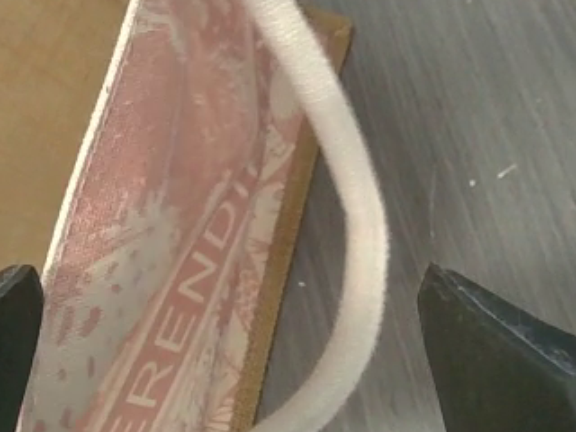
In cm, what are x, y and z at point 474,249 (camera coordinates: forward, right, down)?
(35.8, 9.2, 1.6)

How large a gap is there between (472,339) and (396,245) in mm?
250

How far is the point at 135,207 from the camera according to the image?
0.174m

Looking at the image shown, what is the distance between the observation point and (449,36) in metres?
0.389

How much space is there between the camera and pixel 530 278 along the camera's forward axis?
347 millimetres

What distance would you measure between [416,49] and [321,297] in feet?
0.479

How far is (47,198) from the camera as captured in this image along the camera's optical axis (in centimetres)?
39.2

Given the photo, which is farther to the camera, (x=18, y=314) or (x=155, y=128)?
(x=155, y=128)

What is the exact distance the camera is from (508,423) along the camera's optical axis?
0.347 ft

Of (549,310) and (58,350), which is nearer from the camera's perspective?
(58,350)

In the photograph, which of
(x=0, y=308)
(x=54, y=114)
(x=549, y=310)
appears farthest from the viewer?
(x=54, y=114)

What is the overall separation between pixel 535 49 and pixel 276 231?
165 millimetres

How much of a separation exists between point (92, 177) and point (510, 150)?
0.264 metres

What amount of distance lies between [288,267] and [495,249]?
106 mm

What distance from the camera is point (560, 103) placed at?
0.362 metres

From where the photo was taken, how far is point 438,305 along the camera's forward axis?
141mm

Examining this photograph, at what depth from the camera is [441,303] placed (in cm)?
13.8

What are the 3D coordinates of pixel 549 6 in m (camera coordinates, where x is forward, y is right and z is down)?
(0.376, 0.137, -0.110)

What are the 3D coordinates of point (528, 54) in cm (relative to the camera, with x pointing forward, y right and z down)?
(37.3, 12.4, -8.4)

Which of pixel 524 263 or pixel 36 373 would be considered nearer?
pixel 36 373

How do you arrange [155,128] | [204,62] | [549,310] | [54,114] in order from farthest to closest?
[54,114], [549,310], [204,62], [155,128]

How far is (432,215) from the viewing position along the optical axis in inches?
14.49

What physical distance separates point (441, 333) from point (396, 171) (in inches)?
9.71
